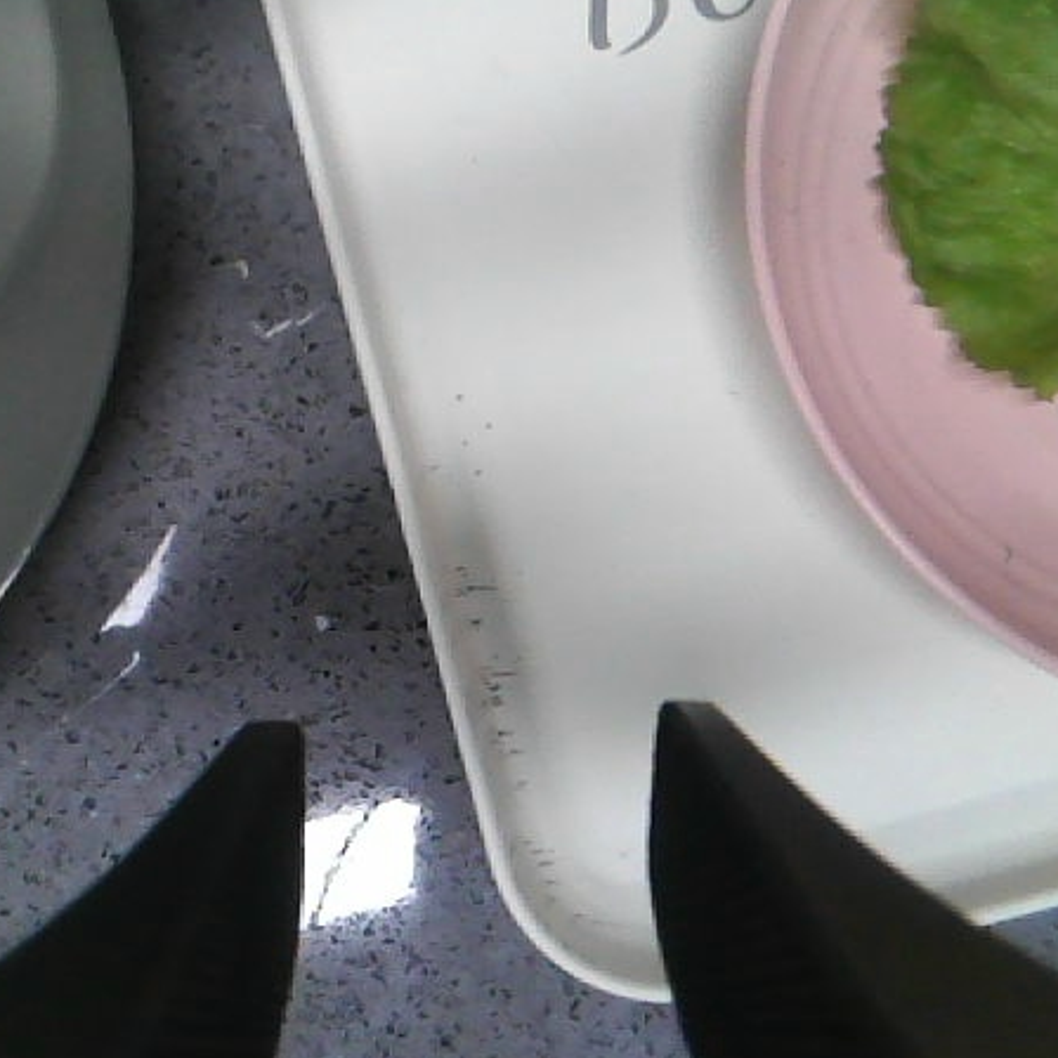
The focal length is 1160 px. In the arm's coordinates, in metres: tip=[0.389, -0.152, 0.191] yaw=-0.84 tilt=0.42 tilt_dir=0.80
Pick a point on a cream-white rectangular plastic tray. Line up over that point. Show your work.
Cream-white rectangular plastic tray: at (631, 527)
Going straight down, the gripper lands at: (473, 672)
Error right in the image ≈ 0.031 m
Error up in the image ≈ 0.029 m
Image right, in the arm's axes = (cos(yaw), sin(yaw)) = (cos(-0.84), sin(-0.84)) = (0.667, -0.745)
Image up, in the arm's axes = (-sin(yaw), cos(yaw)) = (0.745, 0.667)
Move = error right * image right + error up * image up = 0.031 * (0.667, -0.745) + 0.029 * (0.745, 0.667) = (0.042, -0.004) m
Target = tip + move = (0.389, -0.152) + (0.042, -0.004) = (0.431, -0.156) m
Distance to move = sqrt(0.042^2 + (-0.004)^2) = 0.042 m
Already lined up (within 0.02 m)? 0.042 >= 0.02, so no
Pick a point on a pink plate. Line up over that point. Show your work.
Pink plate: at (1056, 520)
Going straight down, the gripper lands at: (473, 672)
Error right in the image ≈ 0.115 m
Error up in the image ≈ 0.031 m
Image right, in the arm's axes = (cos(yaw), sin(yaw)) = (cos(-0.84), sin(-0.84)) = (0.667, -0.745)
Image up, in the arm's axes = (-sin(yaw), cos(yaw)) = (0.745, 0.667)
Move = error right * image right + error up * image up = 0.115 * (0.667, -0.745) + 0.031 * (0.745, 0.667) = (0.100, -0.065) m
Target = tip + move = (0.389, -0.152) + (0.100, -0.065) = (0.489, -0.217) m
Distance to move = sqrt(0.100^2 + (-0.065)^2) = 0.119 m
Already lined up (within 0.02 m)? 0.119 >= 0.02, so no
